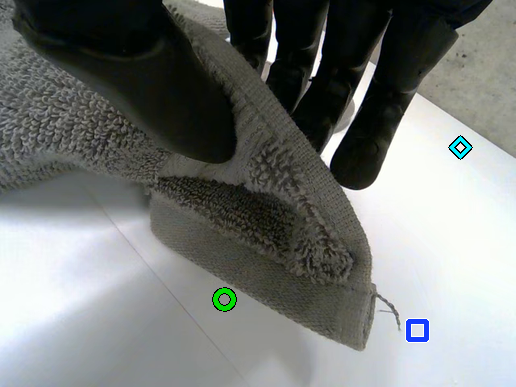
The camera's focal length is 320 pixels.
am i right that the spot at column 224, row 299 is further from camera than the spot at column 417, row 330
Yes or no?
no

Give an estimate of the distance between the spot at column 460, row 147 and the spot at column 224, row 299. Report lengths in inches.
~16.0 inches

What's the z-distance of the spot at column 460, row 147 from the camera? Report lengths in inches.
~17.2 inches

